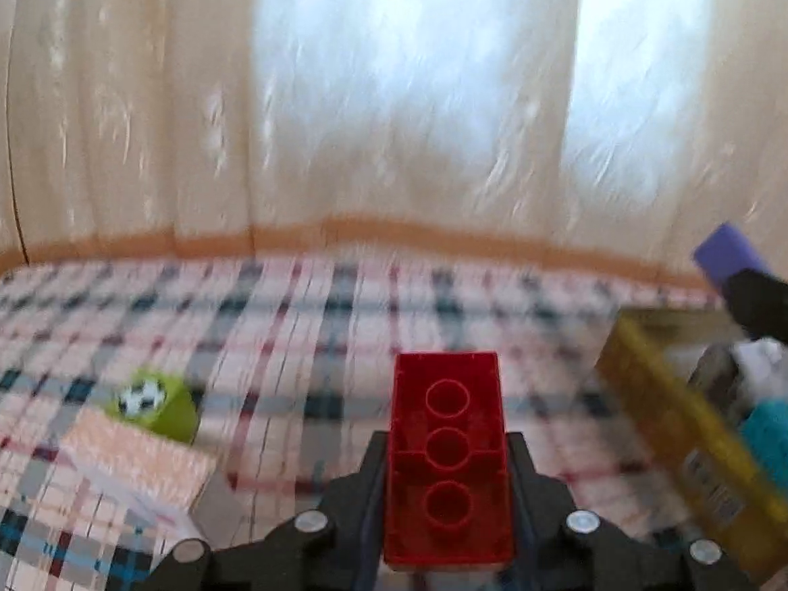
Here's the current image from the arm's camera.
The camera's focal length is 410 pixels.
(1) For my lab report, what is the width of the red brick? I need it in millimetres.
Solution: Approx. 31 millimetres.
(2) What's the distance to the red brick from the camera position? I need it in millimetres.
Solution: Approx. 111 millimetres.
(3) What's the z-distance of the plaid cloth from the camera? I need it in millimetres.
Solution: Approx. 266 millimetres.
